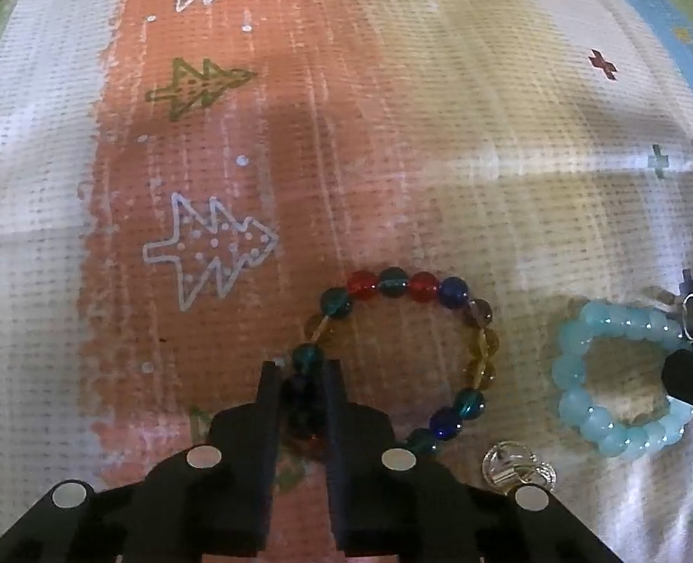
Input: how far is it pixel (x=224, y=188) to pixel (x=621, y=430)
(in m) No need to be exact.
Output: Around 0.16 metres.
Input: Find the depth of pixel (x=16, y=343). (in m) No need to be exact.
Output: That's 0.10 metres.
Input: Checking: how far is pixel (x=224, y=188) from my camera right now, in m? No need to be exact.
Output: Depth: 0.13 metres.
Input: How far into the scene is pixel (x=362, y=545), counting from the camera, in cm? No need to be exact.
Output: 7 centimetres from the camera.
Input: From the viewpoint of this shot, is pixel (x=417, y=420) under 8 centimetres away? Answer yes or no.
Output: No
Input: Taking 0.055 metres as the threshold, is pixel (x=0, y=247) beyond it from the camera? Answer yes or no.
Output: Yes
